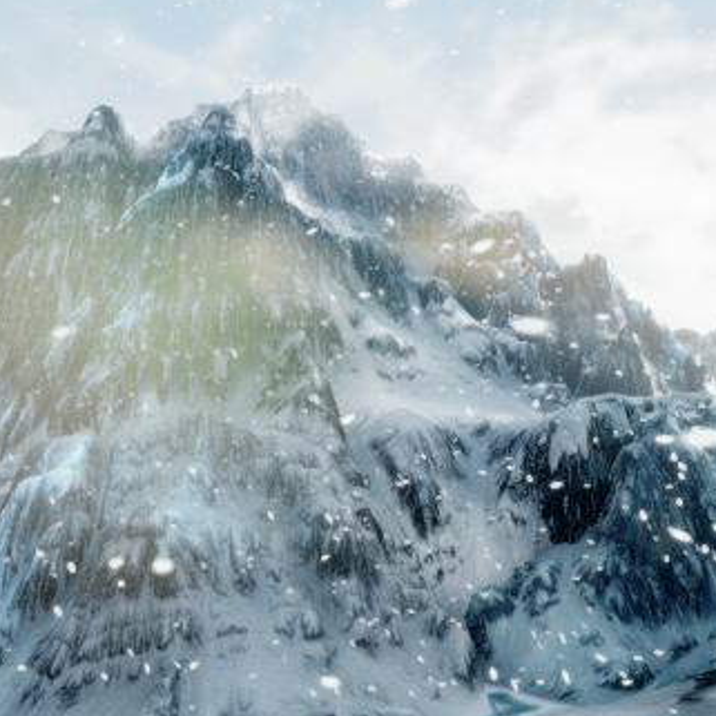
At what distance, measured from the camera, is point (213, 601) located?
1133cm

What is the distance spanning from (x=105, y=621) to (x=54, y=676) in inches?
33.5

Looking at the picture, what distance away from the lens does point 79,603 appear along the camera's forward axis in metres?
10.7

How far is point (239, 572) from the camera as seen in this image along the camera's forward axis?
1194 cm

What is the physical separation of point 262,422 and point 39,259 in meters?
21.2

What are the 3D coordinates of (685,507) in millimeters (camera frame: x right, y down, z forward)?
(6361, 2814, 14278)

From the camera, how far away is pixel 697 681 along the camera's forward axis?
11468 mm

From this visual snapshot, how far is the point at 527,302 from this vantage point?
33.2 metres

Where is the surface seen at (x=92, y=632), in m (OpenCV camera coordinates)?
(-3.58, 3.63, 10.36)

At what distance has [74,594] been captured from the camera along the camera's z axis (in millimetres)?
11775

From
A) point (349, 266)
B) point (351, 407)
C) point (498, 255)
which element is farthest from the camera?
point (498, 255)

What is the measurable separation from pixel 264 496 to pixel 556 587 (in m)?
5.72

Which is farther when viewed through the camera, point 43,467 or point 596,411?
point 596,411

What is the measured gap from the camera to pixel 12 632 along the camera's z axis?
1160cm

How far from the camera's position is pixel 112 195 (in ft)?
123

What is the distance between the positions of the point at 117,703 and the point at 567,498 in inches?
368

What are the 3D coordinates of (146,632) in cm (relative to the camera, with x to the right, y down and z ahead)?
(-288, 365, 1042)

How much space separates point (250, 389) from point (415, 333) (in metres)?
10.3

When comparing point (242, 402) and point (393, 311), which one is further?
point (393, 311)

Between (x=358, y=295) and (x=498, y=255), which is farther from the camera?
(x=498, y=255)

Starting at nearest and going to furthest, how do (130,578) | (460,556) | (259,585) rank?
1. (130,578)
2. (259,585)
3. (460,556)

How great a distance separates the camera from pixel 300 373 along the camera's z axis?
18.9 m

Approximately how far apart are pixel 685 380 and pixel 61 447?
2898 cm
